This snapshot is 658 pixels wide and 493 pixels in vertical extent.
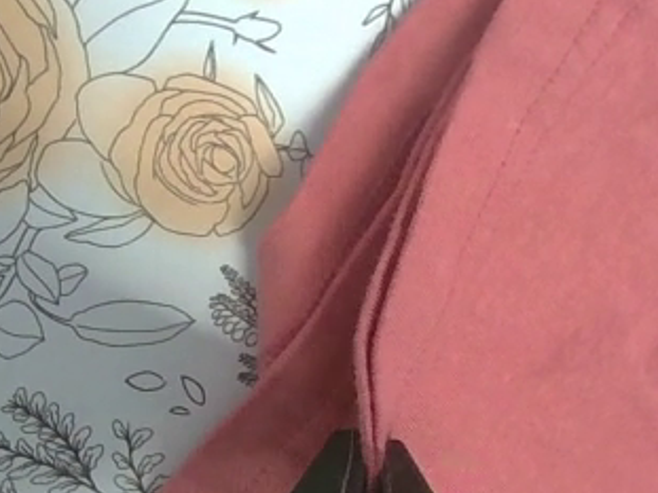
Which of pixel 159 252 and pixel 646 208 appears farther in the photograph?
pixel 646 208

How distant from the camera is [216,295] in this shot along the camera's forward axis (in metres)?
0.149

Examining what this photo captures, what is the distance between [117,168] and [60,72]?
0.016 meters

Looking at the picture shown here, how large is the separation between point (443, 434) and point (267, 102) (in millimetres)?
73

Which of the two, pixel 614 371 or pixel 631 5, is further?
pixel 614 371

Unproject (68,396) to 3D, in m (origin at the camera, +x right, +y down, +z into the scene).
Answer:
(-0.045, 0.026, 0.143)

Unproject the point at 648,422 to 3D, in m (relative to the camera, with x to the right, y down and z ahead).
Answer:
(0.073, 0.040, 0.183)

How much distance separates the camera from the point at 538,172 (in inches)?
6.25

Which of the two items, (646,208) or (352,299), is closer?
(352,299)

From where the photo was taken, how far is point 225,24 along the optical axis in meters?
0.141

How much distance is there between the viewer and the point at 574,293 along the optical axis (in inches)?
6.64

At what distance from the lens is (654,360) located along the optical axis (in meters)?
0.179

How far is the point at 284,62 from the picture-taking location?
145 millimetres

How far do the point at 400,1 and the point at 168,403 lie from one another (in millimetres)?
82

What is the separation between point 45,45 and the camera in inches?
5.19

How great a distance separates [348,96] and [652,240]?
7.3 centimetres

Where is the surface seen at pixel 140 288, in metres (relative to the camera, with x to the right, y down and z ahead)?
(-0.032, 0.007, 0.144)

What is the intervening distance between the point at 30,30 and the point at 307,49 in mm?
44

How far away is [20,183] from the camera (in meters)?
0.134

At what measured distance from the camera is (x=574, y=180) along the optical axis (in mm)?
162
